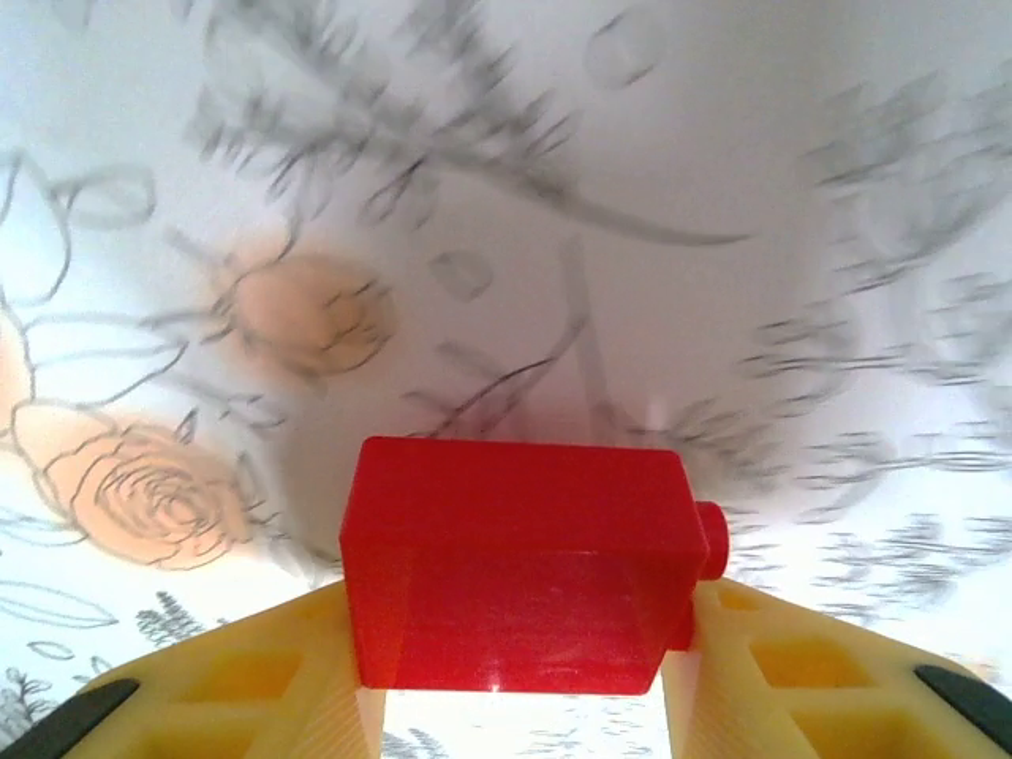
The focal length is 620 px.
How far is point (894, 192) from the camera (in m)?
0.075
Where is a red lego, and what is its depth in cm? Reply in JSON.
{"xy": [522, 568], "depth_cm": 6.8}
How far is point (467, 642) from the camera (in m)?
0.076
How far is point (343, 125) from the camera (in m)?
0.067
